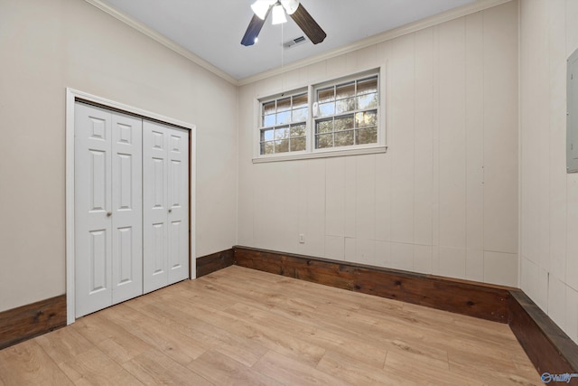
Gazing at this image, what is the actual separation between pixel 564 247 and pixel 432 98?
171 centimetres

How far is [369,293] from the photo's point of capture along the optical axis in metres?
2.65

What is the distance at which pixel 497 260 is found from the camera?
2.16 meters

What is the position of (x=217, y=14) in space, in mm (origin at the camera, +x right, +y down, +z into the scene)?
(-748, -1864, 2395)

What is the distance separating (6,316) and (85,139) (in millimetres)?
1512

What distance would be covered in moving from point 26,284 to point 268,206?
8.28 ft

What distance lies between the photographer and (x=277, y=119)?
360 centimetres

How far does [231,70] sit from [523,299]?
425 centimetres

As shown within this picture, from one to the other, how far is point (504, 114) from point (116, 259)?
407 cm

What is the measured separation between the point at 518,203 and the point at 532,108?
0.82 meters

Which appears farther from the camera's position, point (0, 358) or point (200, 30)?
point (200, 30)

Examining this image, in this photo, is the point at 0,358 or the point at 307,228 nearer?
the point at 0,358

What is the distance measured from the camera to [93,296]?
2.21m

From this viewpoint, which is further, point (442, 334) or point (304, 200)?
point (304, 200)

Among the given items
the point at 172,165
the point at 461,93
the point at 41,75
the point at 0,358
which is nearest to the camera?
the point at 0,358

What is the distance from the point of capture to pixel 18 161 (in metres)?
1.79

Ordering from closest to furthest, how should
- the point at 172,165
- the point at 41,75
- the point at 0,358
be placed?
the point at 0,358 → the point at 41,75 → the point at 172,165

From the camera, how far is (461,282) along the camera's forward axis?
88.5 inches

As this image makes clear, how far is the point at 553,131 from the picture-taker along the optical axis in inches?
60.4

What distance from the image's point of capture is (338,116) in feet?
10.0

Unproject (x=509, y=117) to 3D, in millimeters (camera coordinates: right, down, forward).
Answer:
(2042, -693, 2125)

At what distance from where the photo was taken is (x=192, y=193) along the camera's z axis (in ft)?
10.3

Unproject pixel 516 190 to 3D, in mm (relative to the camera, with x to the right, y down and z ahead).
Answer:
(2070, -25, 2094)
